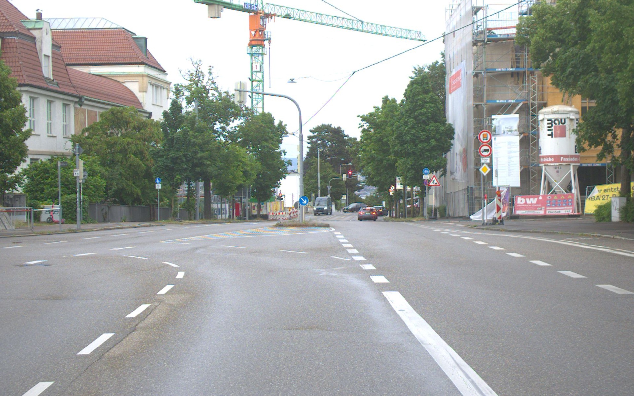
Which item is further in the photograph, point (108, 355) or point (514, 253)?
point (514, 253)

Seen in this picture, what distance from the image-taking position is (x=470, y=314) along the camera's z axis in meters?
13.6

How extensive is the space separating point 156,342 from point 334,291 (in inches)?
228

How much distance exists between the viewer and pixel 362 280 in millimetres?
18697

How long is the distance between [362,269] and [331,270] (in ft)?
2.21

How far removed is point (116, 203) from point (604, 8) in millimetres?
38781

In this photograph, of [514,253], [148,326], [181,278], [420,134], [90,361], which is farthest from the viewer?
[420,134]

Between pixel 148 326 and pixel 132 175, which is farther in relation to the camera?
pixel 132 175

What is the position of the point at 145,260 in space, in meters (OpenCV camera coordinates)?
(-3.59, 1.40, 23.92)

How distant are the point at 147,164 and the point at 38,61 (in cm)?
994

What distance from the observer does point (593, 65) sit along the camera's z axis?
41763 millimetres

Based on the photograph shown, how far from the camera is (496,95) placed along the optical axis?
242 feet

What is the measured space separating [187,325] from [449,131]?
59961mm

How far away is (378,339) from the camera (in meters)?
11.5

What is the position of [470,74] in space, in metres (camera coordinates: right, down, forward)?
(10.66, -8.15, 77.57)

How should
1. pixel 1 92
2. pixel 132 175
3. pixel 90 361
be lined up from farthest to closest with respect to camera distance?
pixel 132 175
pixel 1 92
pixel 90 361

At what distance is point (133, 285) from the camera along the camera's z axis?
17675mm

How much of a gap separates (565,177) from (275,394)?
198 feet

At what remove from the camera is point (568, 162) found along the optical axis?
218 ft

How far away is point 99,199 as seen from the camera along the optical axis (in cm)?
6183

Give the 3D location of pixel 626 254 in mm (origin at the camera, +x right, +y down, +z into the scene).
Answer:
(7034, 1370, 25559)

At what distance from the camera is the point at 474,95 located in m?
74.1

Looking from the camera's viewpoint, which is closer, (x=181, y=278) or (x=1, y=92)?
(x=181, y=278)
